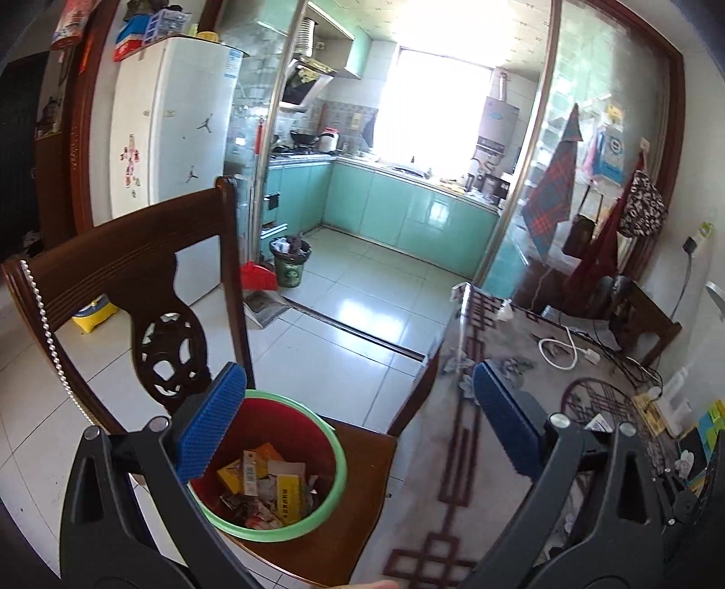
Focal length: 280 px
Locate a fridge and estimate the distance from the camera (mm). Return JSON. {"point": [172, 136], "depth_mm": 894}
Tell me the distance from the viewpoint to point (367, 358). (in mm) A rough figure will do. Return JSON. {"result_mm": 1472}
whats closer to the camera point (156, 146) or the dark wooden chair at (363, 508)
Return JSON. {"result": "dark wooden chair at (363, 508)"}
